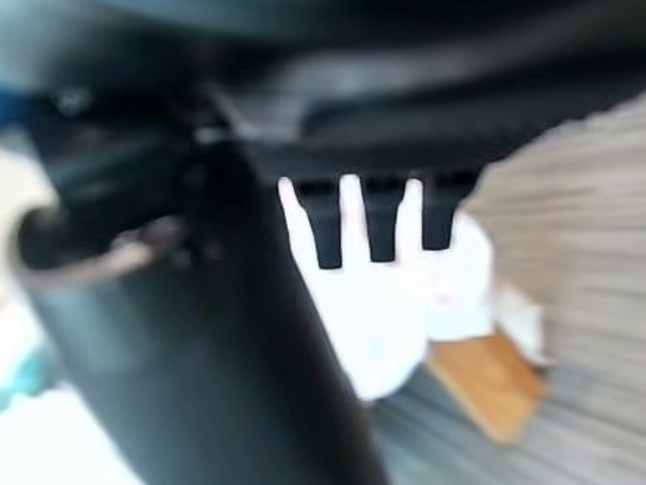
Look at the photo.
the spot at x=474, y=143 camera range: 7 centimetres
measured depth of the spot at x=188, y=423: 8 centimetres
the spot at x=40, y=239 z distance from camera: 8 centimetres
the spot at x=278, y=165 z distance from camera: 7 centimetres
